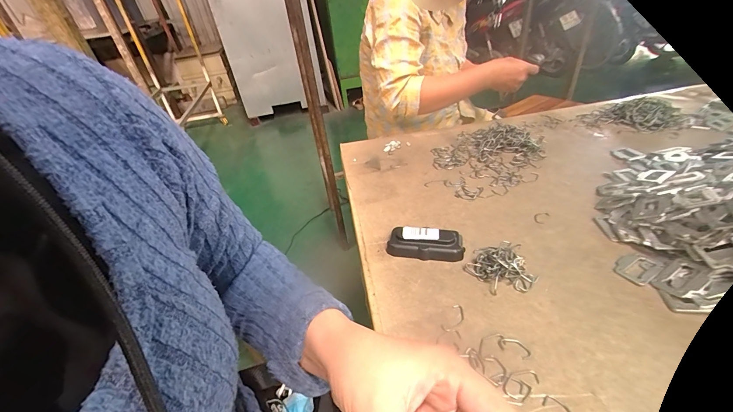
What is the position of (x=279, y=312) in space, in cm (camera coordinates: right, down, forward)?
(-7.1, 8.7, 25.2)

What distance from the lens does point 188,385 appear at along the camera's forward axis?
14.2 cm

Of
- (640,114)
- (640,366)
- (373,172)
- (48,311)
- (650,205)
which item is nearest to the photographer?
(48,311)

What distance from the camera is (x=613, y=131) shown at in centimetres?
73.0

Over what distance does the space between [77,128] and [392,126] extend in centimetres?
78.4

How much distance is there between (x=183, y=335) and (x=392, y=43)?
0.706 metres

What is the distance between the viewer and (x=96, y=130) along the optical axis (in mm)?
155

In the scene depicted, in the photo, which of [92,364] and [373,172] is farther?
[373,172]

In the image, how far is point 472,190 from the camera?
574 mm

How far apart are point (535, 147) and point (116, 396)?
749mm

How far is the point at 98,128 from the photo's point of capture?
0.156 metres

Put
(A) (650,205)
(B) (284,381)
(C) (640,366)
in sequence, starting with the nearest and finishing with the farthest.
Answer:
(B) (284,381), (C) (640,366), (A) (650,205)

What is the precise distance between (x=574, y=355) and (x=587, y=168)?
419 millimetres

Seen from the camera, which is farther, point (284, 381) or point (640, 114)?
point (640, 114)

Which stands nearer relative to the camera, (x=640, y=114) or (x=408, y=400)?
(x=408, y=400)

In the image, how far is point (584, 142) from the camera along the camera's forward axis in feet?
2.361

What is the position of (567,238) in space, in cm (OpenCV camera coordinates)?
(29.7, 4.8, 45.6)

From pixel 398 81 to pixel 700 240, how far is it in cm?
56.4

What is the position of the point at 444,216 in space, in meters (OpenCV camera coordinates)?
(0.133, 0.017, 0.524)

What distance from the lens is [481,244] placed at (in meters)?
0.455

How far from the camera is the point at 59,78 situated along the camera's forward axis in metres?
0.151

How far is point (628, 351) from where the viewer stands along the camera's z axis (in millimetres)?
318

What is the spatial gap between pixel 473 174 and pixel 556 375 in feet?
1.284
